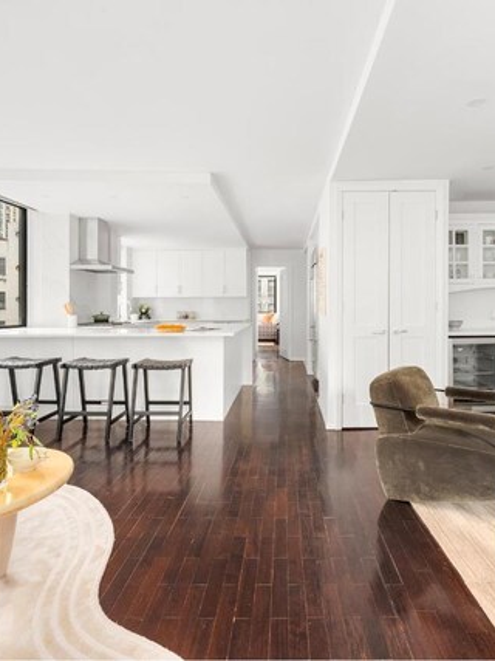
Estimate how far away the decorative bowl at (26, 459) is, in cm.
201.2
